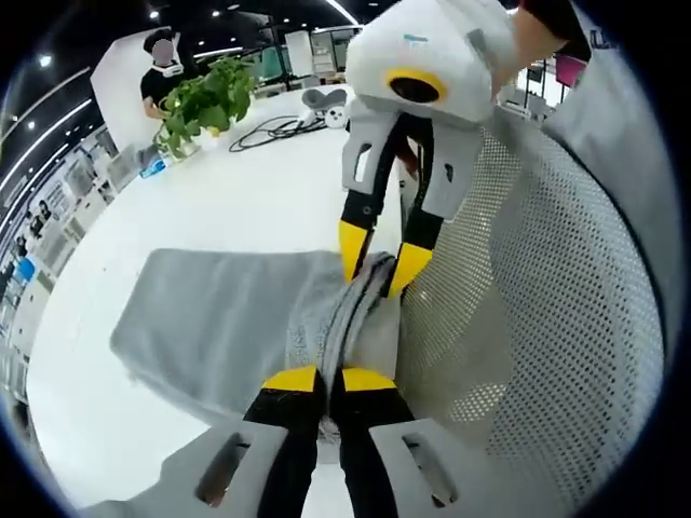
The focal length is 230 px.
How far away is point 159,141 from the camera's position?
0.531m

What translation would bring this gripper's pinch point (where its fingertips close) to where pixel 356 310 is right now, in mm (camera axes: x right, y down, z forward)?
(14, -21, 16)

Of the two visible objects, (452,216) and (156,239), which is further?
(156,239)

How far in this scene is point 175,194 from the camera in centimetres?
44.7

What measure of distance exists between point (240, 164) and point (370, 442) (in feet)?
1.849

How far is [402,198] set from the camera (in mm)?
313

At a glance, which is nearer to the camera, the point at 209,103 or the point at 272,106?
the point at 209,103

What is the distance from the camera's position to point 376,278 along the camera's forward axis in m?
0.160

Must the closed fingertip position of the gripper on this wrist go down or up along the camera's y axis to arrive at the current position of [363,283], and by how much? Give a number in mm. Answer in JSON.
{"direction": "up", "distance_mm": 36}

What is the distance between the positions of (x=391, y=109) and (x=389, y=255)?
10.7 cm

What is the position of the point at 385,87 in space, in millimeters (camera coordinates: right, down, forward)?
(23, -83, 84)

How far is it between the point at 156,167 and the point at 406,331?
3.283 ft

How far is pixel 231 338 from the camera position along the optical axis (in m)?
0.200

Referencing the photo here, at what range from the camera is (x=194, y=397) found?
0.525 feet

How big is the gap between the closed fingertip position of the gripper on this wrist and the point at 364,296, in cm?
4.2

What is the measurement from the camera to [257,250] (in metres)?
0.276

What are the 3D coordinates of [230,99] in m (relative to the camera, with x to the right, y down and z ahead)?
(-0.309, -0.467, 0.480)

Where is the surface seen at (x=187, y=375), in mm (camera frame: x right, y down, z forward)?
(-154, 115, 175)

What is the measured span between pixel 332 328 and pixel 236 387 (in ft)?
0.404

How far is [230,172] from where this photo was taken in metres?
0.452

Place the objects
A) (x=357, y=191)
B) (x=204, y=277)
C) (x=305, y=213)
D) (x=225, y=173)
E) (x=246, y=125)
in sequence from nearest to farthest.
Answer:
(x=357, y=191)
(x=204, y=277)
(x=305, y=213)
(x=225, y=173)
(x=246, y=125)

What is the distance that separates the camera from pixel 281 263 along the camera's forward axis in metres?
0.249

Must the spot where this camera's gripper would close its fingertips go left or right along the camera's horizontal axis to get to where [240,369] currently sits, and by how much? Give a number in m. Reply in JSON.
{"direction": "left", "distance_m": 0.087}

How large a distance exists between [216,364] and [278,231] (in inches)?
7.15

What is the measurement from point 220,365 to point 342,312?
0.464ft

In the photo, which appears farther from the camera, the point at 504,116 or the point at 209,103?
the point at 209,103

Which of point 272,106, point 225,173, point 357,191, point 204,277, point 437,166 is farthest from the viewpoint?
point 272,106
